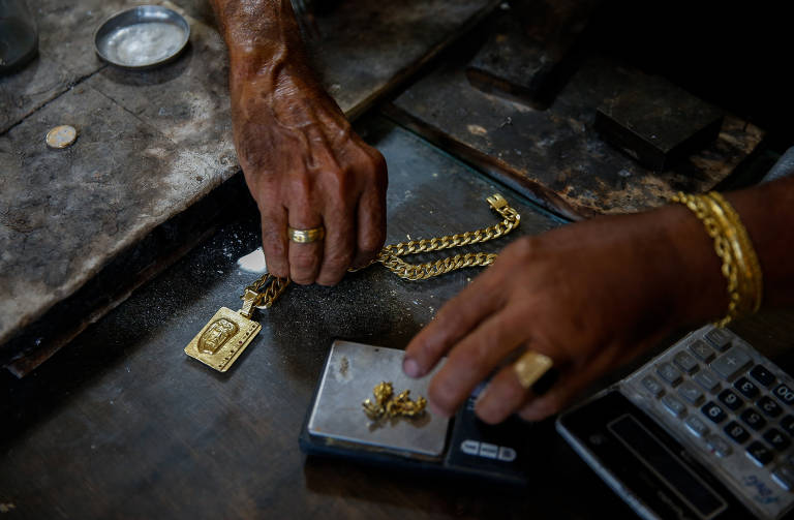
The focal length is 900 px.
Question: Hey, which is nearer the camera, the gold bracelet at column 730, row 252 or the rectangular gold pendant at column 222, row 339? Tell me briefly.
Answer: The gold bracelet, I think.

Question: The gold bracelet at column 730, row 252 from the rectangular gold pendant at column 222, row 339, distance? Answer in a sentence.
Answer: I get 31.2 centimeters.

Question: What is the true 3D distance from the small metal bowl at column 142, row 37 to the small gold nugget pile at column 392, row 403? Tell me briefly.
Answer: Best guess: 40.6 centimeters.

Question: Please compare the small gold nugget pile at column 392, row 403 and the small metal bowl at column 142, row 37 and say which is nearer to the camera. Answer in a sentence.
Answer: The small gold nugget pile is in front.

